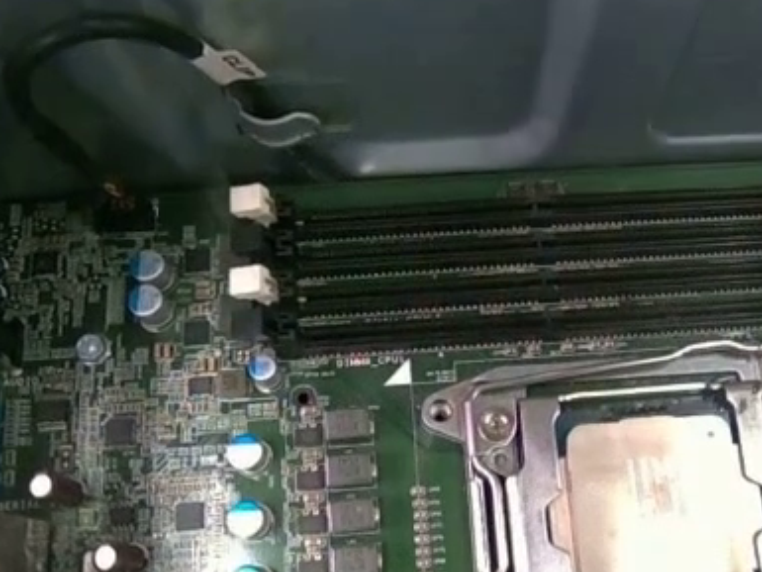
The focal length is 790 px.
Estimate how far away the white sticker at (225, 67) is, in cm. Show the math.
Real size ~ 1.4 cm
Edges: (192, 62), (265, 73)
Size in pixels = sqrt((265 - 192)**2 + (73 - 62)**2) = 74 px
Depth = focal length * real size / size in pixels = 790 * 1.4 / 74 = 14.9 cm
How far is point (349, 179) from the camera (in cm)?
20.4
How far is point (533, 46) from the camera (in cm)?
16.4
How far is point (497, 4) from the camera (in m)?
0.152
